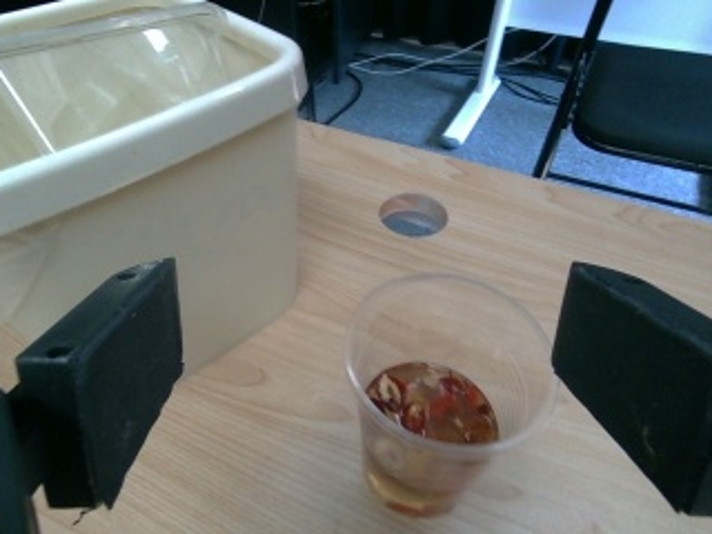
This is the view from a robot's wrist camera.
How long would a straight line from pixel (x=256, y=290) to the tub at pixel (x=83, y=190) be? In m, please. 0.12
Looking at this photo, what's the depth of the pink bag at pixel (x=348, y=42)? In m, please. not in the image
